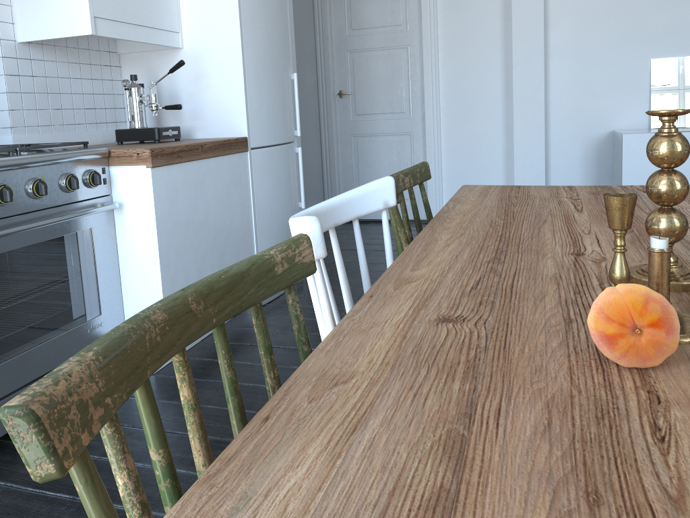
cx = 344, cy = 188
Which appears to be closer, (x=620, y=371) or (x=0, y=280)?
(x=620, y=371)

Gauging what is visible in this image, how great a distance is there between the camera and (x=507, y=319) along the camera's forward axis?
2.40 feet

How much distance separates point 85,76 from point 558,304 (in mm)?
2656

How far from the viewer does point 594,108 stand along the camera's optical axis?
177 inches

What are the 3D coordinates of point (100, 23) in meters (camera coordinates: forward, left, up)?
(2.41, 0.99, 0.67)

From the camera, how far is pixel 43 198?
195cm

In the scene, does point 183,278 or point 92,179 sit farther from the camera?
point 183,278

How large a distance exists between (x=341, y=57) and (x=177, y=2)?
7.66ft

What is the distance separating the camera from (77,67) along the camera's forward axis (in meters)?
2.80

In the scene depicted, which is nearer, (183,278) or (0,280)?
(0,280)

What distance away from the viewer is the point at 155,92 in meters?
2.75

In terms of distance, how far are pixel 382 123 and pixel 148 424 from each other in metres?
4.66

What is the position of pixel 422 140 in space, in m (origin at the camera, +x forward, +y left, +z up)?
(4.99, -0.65, 0.40)

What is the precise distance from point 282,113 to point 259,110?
0.27 metres

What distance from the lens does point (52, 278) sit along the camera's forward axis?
1.99m

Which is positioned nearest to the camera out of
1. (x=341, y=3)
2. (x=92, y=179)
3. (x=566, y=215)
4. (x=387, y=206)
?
(x=387, y=206)

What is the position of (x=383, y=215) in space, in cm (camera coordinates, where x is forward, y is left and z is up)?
(119, -8, -5)

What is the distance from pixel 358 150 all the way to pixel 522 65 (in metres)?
1.53

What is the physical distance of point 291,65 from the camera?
3448 millimetres

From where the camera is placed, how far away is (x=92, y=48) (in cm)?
289

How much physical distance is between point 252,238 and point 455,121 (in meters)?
2.44

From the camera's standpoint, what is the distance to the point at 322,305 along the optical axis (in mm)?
839

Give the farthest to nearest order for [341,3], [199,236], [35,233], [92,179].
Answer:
1. [341,3]
2. [199,236]
3. [92,179]
4. [35,233]
